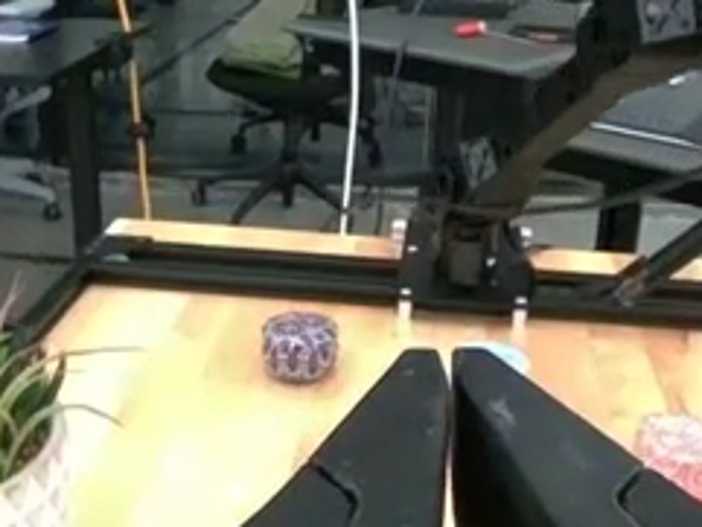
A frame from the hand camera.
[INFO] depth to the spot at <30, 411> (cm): 46
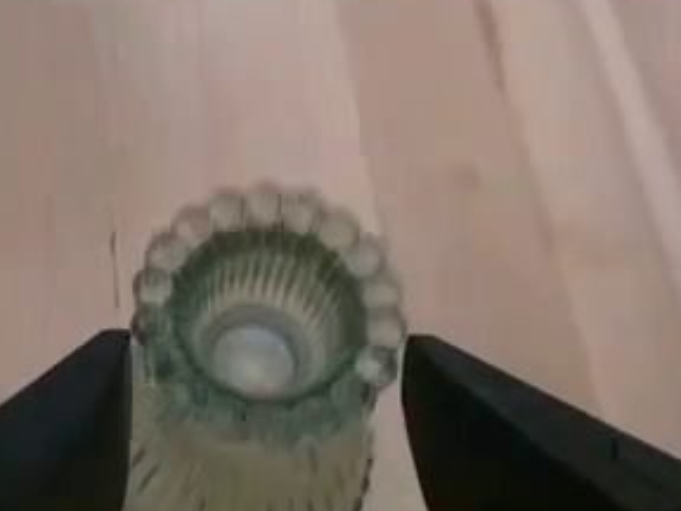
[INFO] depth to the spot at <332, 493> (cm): 18
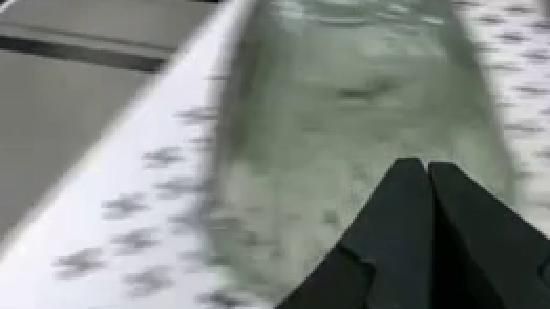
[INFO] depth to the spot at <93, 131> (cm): 181
